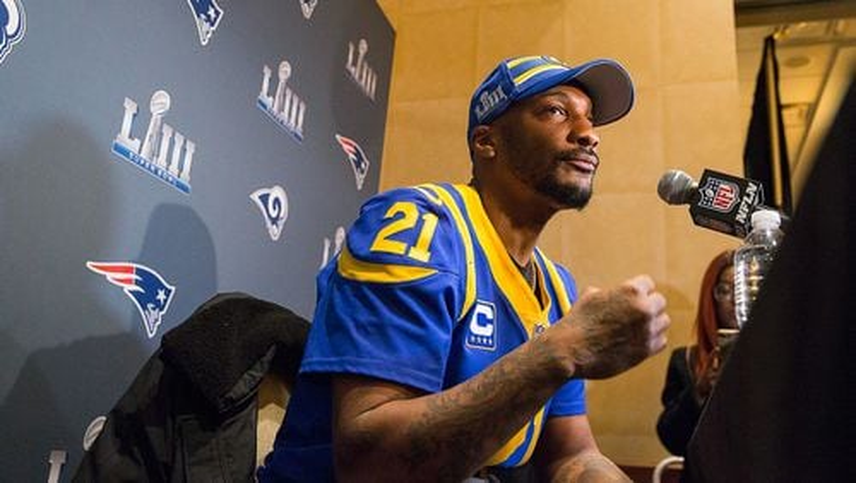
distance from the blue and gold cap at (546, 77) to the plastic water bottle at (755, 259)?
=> They're about 0.48 metres apart.
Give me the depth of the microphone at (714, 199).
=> It's about 1.44 metres away.
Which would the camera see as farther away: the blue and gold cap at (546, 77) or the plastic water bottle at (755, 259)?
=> Looks like the blue and gold cap.
